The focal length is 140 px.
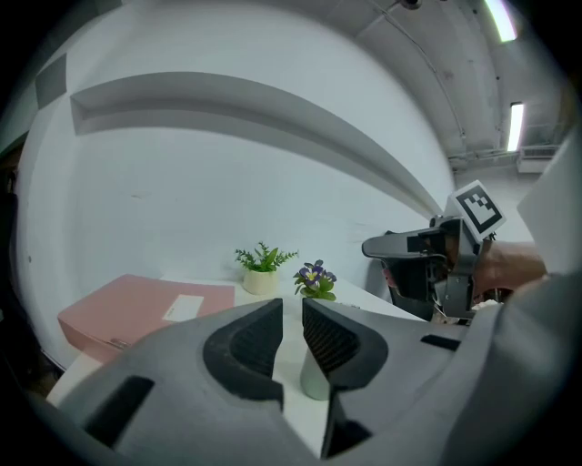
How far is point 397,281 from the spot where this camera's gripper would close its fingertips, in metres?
0.158

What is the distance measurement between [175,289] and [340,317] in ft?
1.145

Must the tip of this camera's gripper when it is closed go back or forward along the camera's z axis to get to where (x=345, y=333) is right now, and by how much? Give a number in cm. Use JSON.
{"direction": "back", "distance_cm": 4.9}

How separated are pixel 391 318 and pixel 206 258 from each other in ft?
1.788

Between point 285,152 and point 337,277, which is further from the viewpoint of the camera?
point 337,277

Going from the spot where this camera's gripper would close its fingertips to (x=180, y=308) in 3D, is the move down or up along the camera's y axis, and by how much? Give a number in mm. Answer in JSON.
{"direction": "down", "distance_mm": 88}

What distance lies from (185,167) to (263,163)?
0.295 meters

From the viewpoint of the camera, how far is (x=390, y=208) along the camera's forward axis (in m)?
0.890

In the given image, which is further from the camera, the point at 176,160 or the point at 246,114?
the point at 246,114

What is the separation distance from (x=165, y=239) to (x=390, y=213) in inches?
51.44

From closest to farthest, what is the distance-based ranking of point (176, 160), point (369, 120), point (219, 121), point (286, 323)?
point (286, 323) → point (176, 160) → point (219, 121) → point (369, 120)

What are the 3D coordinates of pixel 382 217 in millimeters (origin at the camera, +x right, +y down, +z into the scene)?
(632, -101, 848)

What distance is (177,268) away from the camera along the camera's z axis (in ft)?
1.362

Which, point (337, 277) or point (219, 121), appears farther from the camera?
point (337, 277)

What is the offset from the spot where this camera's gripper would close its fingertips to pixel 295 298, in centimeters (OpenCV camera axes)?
(0.5, 17.2, 32.3)

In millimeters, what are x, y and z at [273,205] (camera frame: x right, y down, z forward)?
(-72, -107, 545)

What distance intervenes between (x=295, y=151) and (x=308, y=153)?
71 mm

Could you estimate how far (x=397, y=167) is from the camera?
0.733 m

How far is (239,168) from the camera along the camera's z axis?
18.89 inches

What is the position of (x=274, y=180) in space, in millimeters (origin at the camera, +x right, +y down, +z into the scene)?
(-69, -208, 538)

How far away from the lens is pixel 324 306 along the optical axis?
3.69 inches

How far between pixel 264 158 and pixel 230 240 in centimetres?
35.1

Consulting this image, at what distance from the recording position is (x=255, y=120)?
0.481m

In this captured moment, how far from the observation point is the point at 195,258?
0.442 m

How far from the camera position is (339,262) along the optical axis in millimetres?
711

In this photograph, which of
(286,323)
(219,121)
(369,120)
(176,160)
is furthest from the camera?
(369,120)

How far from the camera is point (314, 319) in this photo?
0.298ft
